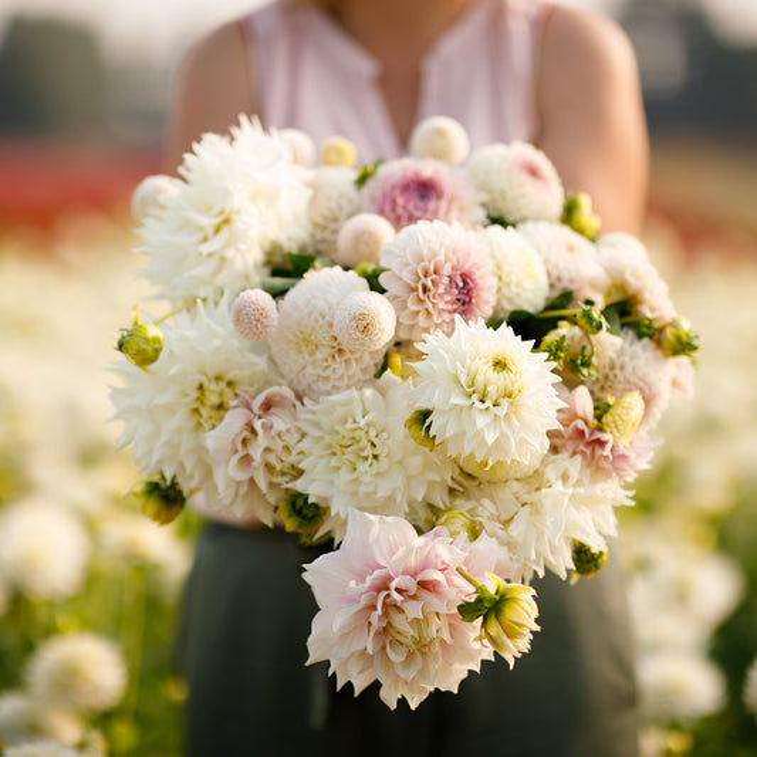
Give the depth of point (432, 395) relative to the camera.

81.1 centimetres.

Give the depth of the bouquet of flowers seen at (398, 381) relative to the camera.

85.9 centimetres.

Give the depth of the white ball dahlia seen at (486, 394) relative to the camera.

81.4 centimetres.

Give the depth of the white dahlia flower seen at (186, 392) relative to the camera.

87.5 centimetres.

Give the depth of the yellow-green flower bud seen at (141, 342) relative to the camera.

85.9 centimetres.

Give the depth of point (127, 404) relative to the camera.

88.3 centimetres.

